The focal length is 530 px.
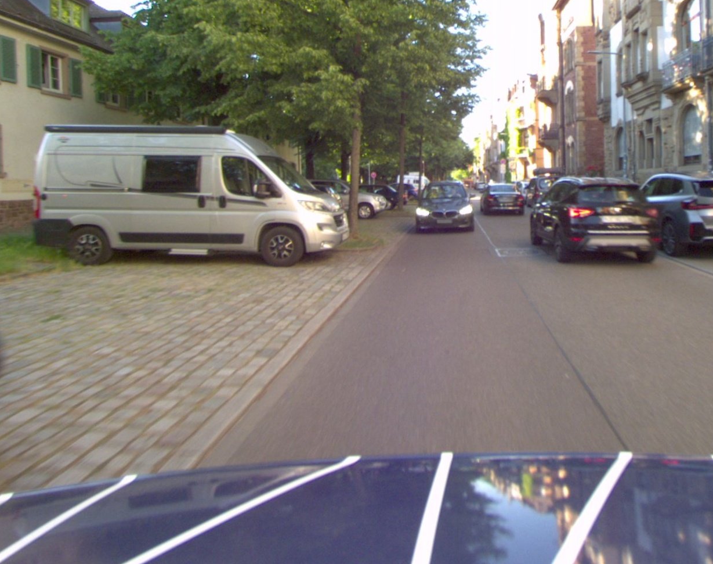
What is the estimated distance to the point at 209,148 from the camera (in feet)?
31.7

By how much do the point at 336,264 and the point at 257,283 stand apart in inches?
80.2

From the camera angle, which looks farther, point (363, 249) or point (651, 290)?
point (363, 249)

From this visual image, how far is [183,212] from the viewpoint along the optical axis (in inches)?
390

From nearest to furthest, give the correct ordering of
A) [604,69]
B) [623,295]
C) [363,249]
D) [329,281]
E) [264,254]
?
[623,295] < [329,281] < [264,254] < [363,249] < [604,69]

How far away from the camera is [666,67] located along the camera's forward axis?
55.9 ft

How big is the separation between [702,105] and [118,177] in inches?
640

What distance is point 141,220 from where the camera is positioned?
395 inches

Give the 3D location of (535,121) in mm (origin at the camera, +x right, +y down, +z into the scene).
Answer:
(21058, -18433, 57202)

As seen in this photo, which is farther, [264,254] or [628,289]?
[264,254]

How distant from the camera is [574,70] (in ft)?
102

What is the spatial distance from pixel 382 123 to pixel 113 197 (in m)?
15.5

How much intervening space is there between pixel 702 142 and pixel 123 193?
53.8ft

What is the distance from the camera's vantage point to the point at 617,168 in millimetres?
23904

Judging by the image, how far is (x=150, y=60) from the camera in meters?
16.4

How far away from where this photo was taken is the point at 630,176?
21.9 metres

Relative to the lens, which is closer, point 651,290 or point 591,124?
point 651,290

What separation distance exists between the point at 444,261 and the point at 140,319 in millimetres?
5654

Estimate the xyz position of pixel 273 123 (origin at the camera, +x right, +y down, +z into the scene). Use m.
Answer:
(-1.81, -3.64, 12.17)

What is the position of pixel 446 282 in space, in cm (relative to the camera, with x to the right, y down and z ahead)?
(154, 1, 865)

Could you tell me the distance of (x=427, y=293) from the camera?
26.2 feet

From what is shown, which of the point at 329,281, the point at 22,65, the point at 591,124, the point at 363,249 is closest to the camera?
the point at 329,281

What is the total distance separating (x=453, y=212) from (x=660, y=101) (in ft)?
33.0
